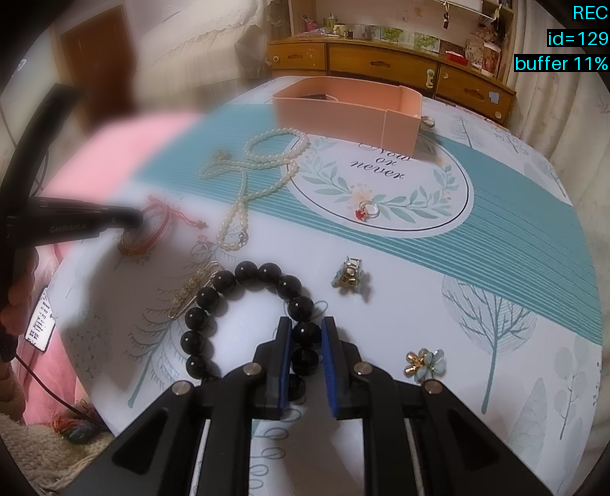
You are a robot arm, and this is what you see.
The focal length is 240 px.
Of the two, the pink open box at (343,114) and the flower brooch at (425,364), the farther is the pink open box.
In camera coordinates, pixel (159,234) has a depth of 177 mm.
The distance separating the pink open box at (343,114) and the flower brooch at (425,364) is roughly 240 mm.
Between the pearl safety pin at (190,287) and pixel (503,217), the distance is 286 mm.
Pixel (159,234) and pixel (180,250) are 33 mm apart.
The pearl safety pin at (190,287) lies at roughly 149 mm from the camera.
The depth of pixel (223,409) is 57 mm.
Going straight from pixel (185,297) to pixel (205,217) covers 75 mm.
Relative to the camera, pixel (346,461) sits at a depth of 89 mm.
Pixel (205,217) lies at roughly 186 mm from the camera.
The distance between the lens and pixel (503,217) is 167 mm.
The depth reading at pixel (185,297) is 146 mm.
